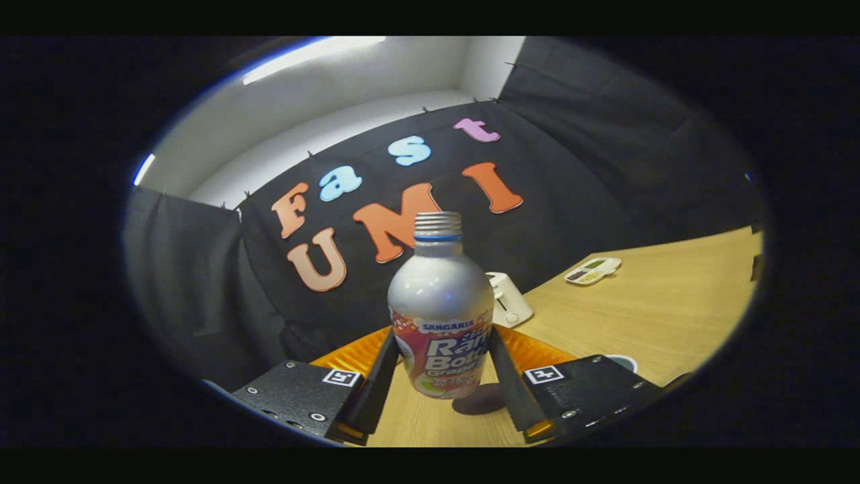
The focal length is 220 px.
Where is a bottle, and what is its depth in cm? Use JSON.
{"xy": [440, 290], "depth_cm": 10.3}
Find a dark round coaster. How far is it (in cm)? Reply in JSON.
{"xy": [485, 400], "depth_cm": 23.2}
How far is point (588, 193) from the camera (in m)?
0.762
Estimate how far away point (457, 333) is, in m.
0.104
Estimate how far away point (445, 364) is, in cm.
11.0
